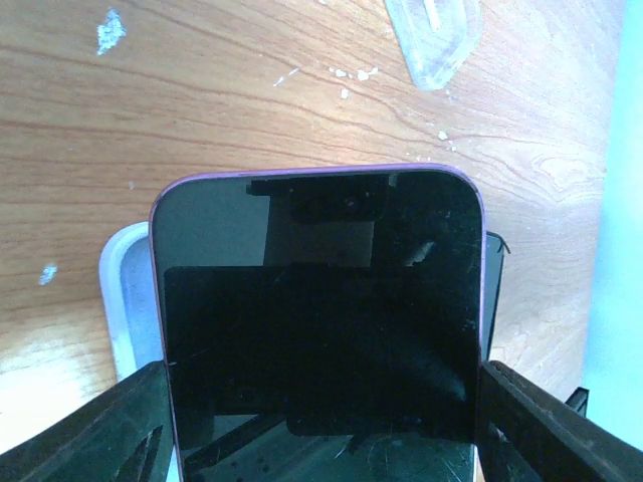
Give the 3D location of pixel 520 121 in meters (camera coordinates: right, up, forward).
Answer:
(0.174, 0.104, 0.334)

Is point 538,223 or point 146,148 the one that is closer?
point 146,148

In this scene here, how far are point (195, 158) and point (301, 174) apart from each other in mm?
67

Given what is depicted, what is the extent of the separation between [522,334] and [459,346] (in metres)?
0.365

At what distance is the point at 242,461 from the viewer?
0.091 m

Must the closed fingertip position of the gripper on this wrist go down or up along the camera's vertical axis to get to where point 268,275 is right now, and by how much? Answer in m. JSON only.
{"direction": "up", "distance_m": 0.028}

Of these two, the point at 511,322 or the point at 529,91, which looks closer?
the point at 529,91

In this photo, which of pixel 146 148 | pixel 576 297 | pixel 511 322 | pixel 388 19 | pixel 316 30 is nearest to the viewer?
pixel 146 148

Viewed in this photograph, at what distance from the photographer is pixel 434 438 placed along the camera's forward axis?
0.296ft

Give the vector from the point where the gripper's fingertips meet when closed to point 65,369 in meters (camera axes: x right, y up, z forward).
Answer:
(-0.075, -0.002, 0.019)

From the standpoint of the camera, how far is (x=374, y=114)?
198mm

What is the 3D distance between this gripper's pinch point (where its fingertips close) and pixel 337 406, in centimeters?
0.7

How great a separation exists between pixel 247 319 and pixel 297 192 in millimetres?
30

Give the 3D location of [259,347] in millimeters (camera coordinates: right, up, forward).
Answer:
(-13, -23, 87)

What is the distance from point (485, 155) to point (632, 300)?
49.2 centimetres

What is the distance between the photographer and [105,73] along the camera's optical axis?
113 mm

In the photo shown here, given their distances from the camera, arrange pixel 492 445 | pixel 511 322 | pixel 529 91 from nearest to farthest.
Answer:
pixel 492 445 → pixel 529 91 → pixel 511 322

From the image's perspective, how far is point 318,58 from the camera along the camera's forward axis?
0.169 m

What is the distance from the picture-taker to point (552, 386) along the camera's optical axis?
503 millimetres

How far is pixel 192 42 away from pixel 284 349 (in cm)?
10.5

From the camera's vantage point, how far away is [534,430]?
0.067 meters

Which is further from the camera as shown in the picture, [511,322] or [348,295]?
[511,322]

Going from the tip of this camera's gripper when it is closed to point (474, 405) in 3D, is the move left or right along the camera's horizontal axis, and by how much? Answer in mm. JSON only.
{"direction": "right", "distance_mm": 35}

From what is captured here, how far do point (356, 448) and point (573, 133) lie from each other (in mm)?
485

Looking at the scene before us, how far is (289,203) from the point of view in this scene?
0.083m

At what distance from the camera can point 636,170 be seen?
587mm

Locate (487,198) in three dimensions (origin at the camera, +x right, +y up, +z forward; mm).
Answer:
(131, 34, 304)
